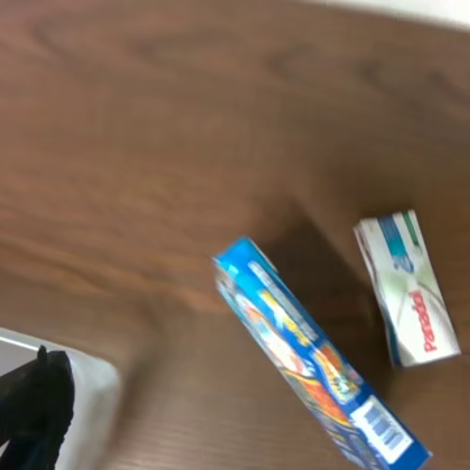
<question>If the hand keeps moving straight where it points, how far until the fingertips are level with the packet at (372, 438) in millimeters?</question>
<answer>98 mm</answer>
<question>Gripper needs to face the packet at (372, 438). What's the shift across and up/down in millimeters?</question>
<answer>51 mm to the right, 133 mm down</answer>
